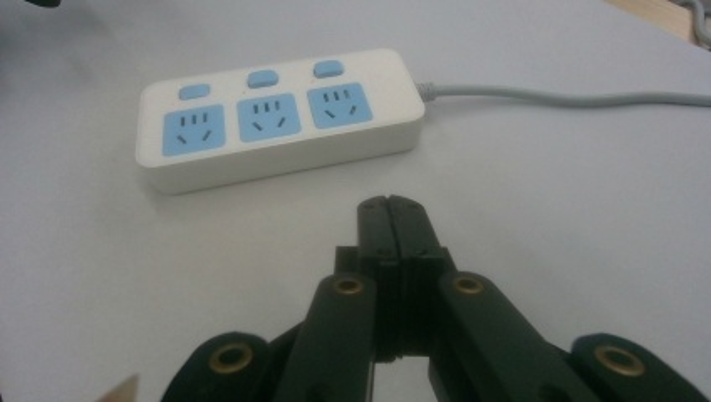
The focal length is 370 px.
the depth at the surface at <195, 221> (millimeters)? 208 millimeters
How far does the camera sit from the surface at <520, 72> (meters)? 0.278 meters
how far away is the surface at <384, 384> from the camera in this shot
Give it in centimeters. 16.5 centimeters
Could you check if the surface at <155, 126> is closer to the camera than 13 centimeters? No
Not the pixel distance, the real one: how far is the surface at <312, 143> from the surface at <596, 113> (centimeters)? 20.4 centimeters
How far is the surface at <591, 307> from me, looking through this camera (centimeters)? 18.4 centimeters
